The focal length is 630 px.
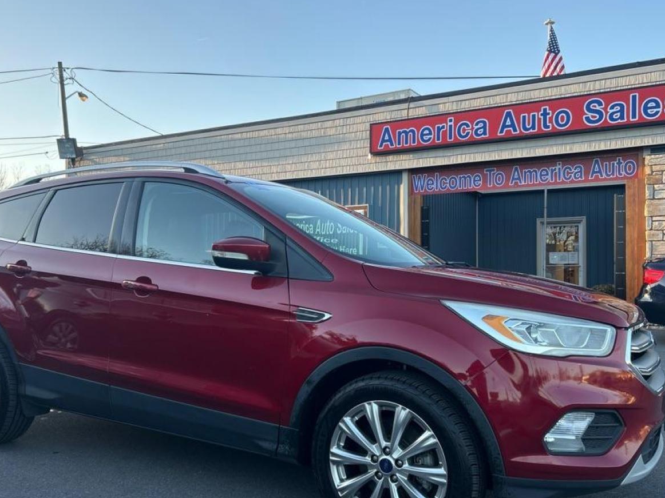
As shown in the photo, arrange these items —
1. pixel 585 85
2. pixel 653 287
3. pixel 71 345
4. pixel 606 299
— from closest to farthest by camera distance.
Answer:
pixel 606 299, pixel 71 345, pixel 653 287, pixel 585 85

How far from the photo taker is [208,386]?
10.3 ft

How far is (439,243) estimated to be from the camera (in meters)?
13.9

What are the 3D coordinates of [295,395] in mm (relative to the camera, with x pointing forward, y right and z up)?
(2913, -173, -685)

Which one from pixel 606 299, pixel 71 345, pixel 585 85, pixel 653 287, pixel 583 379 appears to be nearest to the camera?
pixel 583 379

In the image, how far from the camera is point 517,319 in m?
2.59

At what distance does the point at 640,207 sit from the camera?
11.1 metres

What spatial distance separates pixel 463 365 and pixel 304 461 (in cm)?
98

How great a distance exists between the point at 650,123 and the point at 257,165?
840cm

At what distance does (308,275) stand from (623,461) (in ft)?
5.02

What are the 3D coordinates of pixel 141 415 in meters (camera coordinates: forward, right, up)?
(3.39, -1.05, -0.92)

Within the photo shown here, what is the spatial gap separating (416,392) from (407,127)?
35.3ft

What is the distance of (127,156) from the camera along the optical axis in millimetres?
17728

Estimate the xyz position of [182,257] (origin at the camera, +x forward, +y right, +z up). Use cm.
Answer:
(339, -82, -5)

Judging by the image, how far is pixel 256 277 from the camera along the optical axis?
3.09 meters

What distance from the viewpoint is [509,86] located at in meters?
11.9

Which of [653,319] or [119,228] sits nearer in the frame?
[119,228]

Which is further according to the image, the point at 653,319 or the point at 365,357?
the point at 653,319

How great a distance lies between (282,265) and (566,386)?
4.53 feet

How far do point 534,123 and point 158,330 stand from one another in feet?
32.3

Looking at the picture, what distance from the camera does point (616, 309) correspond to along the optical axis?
2810mm

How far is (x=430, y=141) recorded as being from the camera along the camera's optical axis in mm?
12638
